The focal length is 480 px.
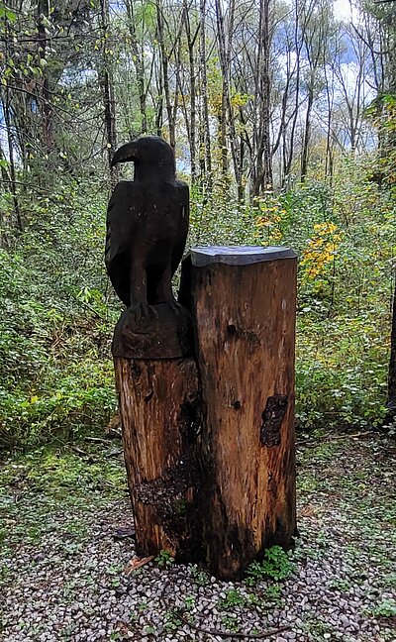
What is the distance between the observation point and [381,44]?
13.4 m

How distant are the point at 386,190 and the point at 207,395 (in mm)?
5200

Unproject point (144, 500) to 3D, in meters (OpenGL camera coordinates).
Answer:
(-0.20, -0.68, -1.79)

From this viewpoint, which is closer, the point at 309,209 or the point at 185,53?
the point at 309,209

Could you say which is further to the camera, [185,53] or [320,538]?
[185,53]

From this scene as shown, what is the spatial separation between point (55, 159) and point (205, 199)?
175cm

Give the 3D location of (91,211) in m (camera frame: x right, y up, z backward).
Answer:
(-1.19, 1.22, -5.34)

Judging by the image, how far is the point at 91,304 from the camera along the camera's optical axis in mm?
5102

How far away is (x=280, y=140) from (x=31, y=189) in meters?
12.5

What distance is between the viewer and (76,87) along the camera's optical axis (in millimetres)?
6590

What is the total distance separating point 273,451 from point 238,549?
0.37 m

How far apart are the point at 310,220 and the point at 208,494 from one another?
16.2 feet

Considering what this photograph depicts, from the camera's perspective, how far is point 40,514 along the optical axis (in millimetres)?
2320

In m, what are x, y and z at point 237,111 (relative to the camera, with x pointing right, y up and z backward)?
(1.12, 5.98, -13.62)

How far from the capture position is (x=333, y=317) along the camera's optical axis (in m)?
5.08

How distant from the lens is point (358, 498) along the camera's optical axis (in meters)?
2.37

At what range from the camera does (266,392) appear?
5.51 feet

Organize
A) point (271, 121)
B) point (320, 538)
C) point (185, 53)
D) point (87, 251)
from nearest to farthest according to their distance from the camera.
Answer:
point (320, 538) < point (87, 251) < point (185, 53) < point (271, 121)

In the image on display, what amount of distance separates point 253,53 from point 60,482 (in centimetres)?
1426

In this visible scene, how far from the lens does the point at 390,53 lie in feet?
24.6

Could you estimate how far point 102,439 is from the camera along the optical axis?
10.5 feet

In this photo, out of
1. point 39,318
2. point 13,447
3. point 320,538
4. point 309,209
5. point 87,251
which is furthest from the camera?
point 309,209

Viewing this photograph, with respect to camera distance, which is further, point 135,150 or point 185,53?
point 185,53
